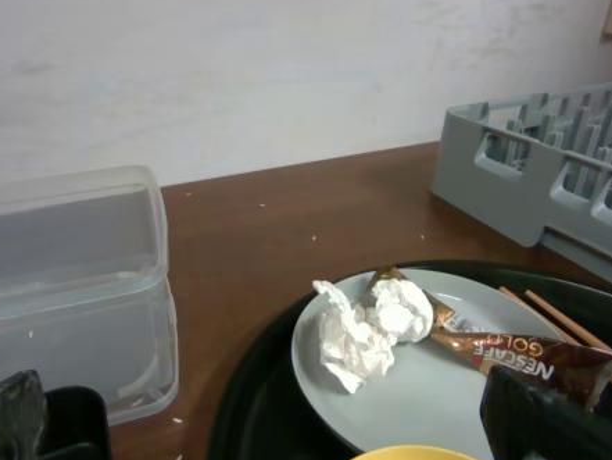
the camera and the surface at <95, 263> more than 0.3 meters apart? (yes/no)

yes

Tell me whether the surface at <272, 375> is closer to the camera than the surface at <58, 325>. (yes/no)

no

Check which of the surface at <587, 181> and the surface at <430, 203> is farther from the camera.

the surface at <430, 203>

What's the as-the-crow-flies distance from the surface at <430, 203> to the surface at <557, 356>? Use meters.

0.307 meters

